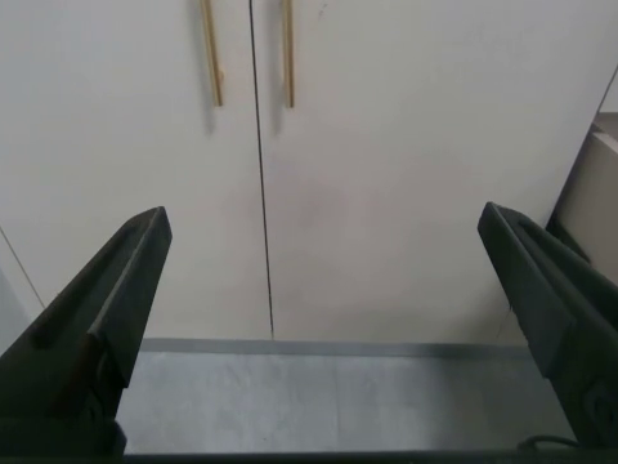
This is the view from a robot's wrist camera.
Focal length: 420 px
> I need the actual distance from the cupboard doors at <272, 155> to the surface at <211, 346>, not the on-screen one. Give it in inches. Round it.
19 inches
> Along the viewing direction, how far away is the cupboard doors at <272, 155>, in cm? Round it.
54 centimetres
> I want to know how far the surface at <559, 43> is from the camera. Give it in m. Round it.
0.47 metres
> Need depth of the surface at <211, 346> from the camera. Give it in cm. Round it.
85 centimetres
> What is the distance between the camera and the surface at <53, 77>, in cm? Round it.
47 centimetres
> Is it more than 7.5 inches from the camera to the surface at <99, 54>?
yep
